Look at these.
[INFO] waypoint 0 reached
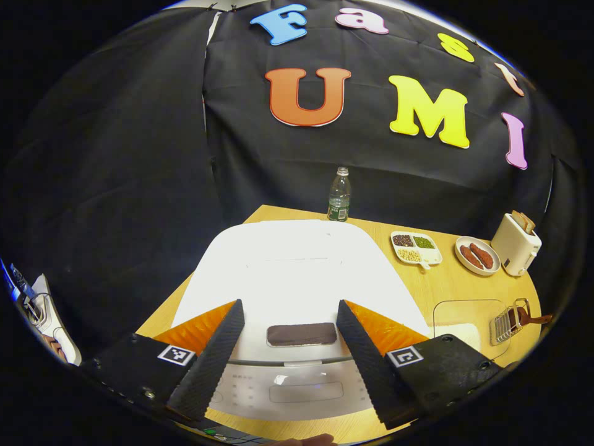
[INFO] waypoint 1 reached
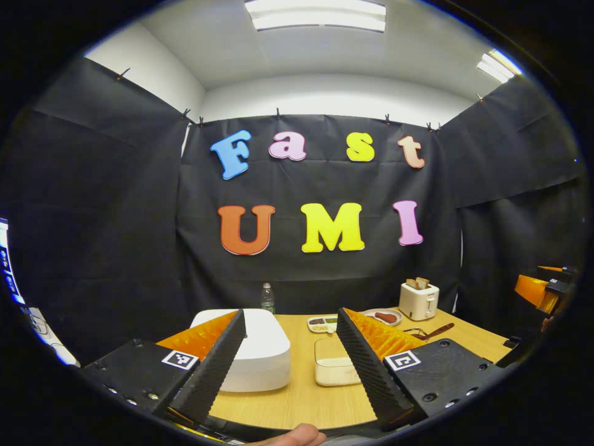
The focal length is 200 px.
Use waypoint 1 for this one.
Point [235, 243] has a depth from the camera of 1032 mm.
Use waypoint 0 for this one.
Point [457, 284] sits 370 mm from the camera.
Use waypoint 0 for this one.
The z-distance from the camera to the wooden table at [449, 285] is 375 mm.
